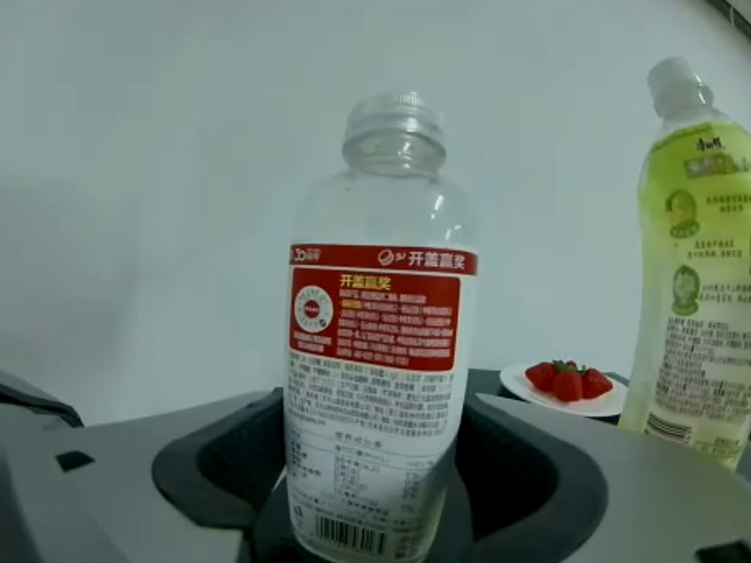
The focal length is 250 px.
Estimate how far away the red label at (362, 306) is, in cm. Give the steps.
Physical span: about 5.4 cm
Opposite edges: (292, 302), (456, 312)
Span in the image = sqrt((456 - 292)^2 + (312 - 302)^2) = 164 px
Distance = focal length * physical span / span in the image = 250 * 5.4 / 164 = 8.2 cm
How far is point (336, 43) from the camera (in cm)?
41.0
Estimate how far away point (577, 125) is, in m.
0.345
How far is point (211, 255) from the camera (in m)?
0.428
